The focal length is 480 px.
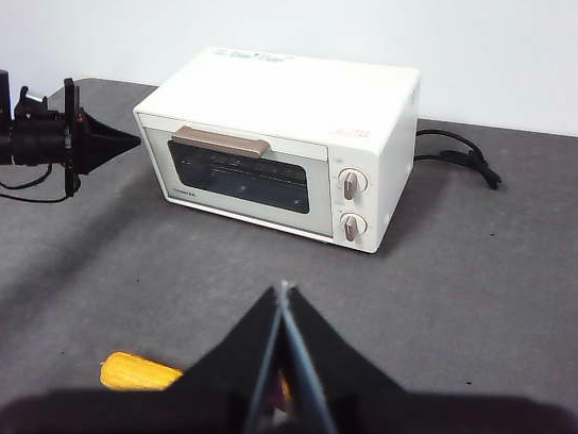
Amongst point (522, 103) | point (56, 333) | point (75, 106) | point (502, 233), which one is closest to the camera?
point (75, 106)

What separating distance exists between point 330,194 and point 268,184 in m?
0.096

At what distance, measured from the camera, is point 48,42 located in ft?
3.800

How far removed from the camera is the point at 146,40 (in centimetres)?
106.2

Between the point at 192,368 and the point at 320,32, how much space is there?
90.7 centimetres

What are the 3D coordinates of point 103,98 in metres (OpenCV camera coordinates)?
(-0.431, -0.276, 1.110)

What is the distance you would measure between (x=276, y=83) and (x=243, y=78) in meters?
0.054

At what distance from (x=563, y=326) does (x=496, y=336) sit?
0.273 ft

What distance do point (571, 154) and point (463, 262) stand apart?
0.329 metres

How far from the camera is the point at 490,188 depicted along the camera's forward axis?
78.1cm

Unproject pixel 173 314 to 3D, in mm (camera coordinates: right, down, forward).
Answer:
(-157, 132, 656)

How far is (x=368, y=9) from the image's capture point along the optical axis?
2.767ft

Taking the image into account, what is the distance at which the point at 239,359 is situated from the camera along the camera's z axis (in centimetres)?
8.9

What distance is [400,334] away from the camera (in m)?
0.607

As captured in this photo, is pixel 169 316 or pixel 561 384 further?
pixel 169 316

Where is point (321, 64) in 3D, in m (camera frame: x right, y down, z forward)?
(0.048, -0.228, 0.712)

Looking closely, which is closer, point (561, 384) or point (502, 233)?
point (561, 384)

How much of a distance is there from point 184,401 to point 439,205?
2.468ft

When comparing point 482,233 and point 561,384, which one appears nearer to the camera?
point 561,384

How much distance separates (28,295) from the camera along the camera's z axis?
70.0 cm

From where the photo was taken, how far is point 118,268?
2.370 feet

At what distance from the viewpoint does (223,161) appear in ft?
2.212

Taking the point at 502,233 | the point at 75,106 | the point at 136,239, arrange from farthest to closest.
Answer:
1. the point at 136,239
2. the point at 502,233
3. the point at 75,106
